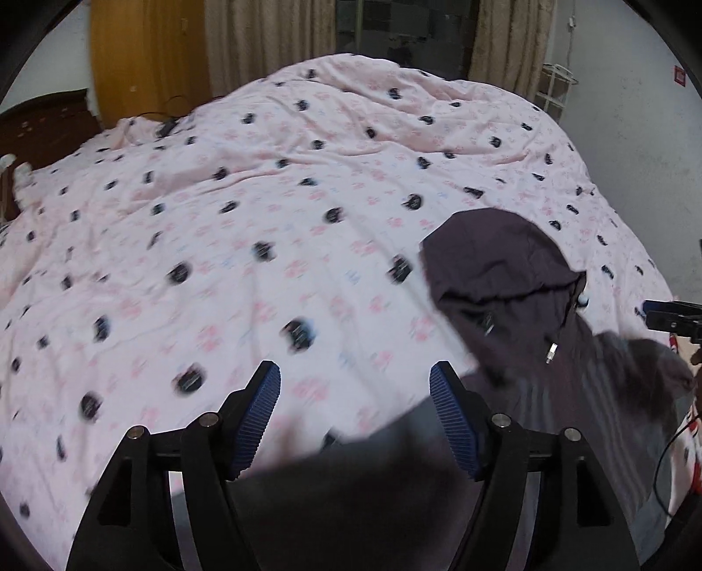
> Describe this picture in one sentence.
A gripper with two black fingers is held over a dark hooded jacket lying on a bed with a pale pink patterned cover, with curtains and a wall behind.
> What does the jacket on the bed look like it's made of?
It looks like it's made of soft, dark fabric.
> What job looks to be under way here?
Probably folding a jacket
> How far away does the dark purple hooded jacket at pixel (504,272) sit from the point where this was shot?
26.3 cm
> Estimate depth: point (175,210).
39.2 cm
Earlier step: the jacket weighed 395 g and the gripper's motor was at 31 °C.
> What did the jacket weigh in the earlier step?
395 g
